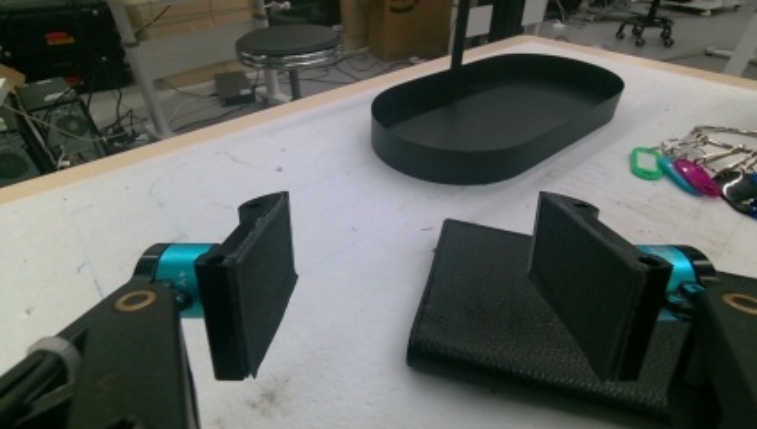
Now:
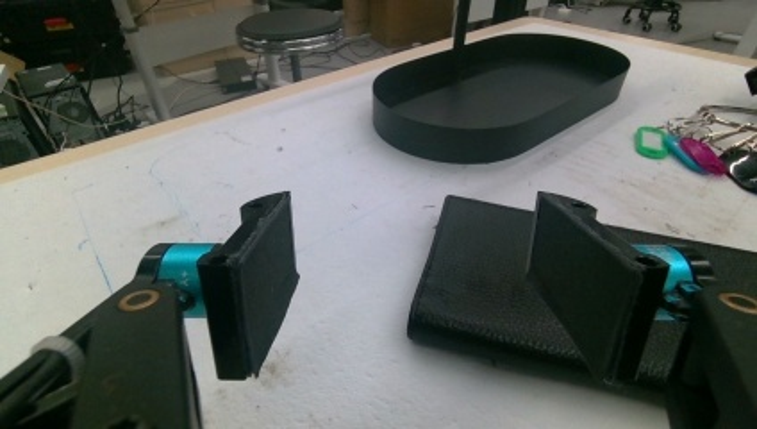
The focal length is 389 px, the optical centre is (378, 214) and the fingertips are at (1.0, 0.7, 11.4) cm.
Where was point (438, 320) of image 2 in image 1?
[438, 349]
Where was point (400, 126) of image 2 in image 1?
[398, 146]
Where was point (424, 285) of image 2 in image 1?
[422, 311]
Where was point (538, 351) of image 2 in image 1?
[537, 380]
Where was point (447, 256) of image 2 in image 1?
[445, 281]
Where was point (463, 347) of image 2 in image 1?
[462, 375]
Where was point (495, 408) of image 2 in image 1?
out of view
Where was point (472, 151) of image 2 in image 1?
[469, 172]
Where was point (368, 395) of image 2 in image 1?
[368, 425]
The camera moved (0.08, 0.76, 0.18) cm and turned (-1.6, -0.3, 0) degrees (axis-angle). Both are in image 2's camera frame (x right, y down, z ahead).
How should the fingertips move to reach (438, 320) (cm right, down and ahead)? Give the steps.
Same point in image 1: (438, 349)
Lens distortion: small
With the camera's turn undone = (438, 349) rotated by (1.6, 0.3, 0) degrees = (440, 337)
Disparity in y = 337 - 320 = 17 px
Pixels from centre = 337 - 214 = 123 px
Depth = (focal length * move down - pixels from centre * move ahead) / disparity = (389 * 0.76 - 123 * 0.18) / 17 = (295.64 - 22.14) / 17 = 273.5 / 17 = 16.1 cm
Right of the camera = (x - centre x) * depth / focal length = (438 - 378) * 16.1 / 389 = 2.5 cm
Down from the camera = (y - centre y) * depth / focal length = (320 - 214) * 16.1 / 389 = 4.4 cm
Offset = (right, down, depth) - fingertips = (2.5, 4.4, 16.1) - (1.0, 0.7, 11.4) = (1.5, 3.7, 4.7) cm
Between the fingers? no
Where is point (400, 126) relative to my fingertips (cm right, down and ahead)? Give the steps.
Same point in image 1: (398, 146)
Lens distortion: small
With the camera's turn undone = (398, 146) rotated by (1.6, 0.3, 0) degrees = (400, 135)
Disparity in y = 135 - 126 = 9 px, too small to triangulate
Depth ≈ 30.2 cm
Right of the camera = (x - centre x) * depth / focal length = (400 - 378) * 30.2 / 389 = 1.7 cm
Down from the camera = (y - centre y) * depth / focal length = (126 - 214) * 30.2 / 389 = -6.8 cm
Offset = (right, down, depth) - fingertips = (1.7, -6.8, 30.2) - (1.0, 0.7, 11.4) = (0.7, -7.5, 18.8) cm
Between the fingers? no
